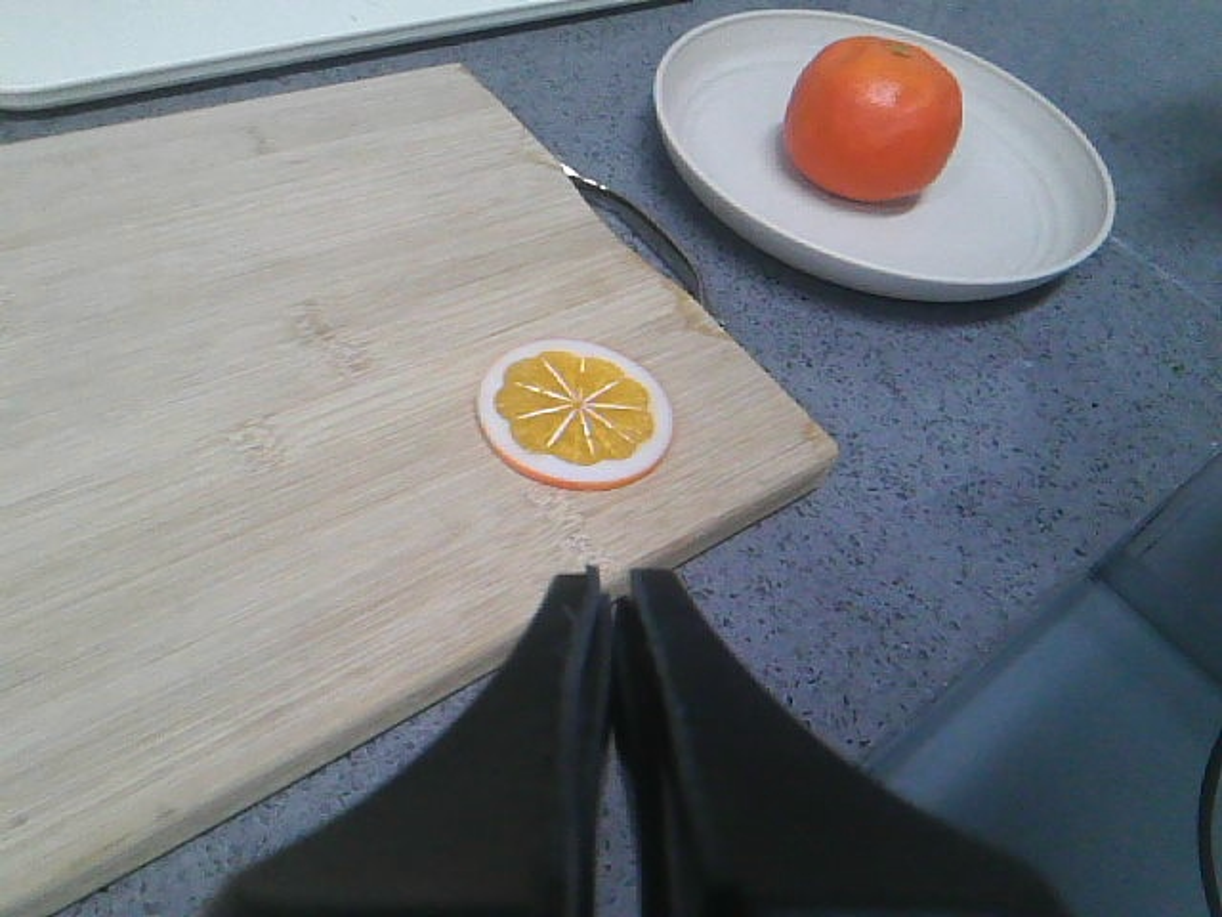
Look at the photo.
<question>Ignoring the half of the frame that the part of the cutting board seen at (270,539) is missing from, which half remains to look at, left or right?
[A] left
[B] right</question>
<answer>[A]</answer>
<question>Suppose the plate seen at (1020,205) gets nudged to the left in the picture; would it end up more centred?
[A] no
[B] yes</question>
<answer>[B]</answer>
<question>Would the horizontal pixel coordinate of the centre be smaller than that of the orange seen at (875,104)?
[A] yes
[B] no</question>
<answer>[A]</answer>
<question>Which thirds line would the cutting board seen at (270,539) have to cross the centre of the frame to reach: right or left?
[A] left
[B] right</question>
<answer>[B]</answer>
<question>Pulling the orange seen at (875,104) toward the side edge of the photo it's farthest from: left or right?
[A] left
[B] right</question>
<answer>[A]</answer>
